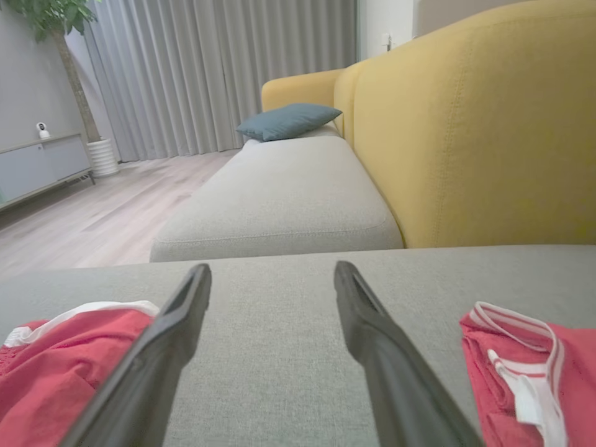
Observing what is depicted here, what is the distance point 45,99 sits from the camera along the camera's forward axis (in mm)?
2686

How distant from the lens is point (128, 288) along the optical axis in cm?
40.3

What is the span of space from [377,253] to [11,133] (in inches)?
126.46

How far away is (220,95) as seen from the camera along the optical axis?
3.556 m

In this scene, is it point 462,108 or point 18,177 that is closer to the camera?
point 462,108

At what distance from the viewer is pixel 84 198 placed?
2404 mm

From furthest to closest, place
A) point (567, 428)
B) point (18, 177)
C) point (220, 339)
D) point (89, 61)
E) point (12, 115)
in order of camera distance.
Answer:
point (89, 61) > point (12, 115) > point (18, 177) > point (220, 339) > point (567, 428)

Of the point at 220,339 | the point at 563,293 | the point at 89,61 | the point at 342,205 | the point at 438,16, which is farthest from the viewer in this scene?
the point at 89,61

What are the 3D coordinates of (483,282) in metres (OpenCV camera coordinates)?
(0.207, 0.067, 0.356)

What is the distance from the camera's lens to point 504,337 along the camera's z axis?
249mm

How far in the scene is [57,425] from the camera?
0.584 ft

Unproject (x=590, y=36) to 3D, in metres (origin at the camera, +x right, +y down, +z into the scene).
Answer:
(0.387, -0.248, 0.435)

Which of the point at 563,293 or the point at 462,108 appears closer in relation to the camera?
the point at 563,293

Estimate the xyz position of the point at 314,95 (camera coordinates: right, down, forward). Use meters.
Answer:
(0.131, -1.070, 2.689)

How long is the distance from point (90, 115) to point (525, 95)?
3702mm

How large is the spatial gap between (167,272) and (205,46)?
363.3cm

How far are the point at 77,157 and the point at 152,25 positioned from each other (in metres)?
1.717

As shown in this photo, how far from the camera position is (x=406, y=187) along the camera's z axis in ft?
2.117

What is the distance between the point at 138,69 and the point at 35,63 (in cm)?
105.7

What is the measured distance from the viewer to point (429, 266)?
396 mm

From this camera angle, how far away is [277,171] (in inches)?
38.41

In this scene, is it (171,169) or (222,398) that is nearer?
(222,398)

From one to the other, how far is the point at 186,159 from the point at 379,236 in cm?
336.1
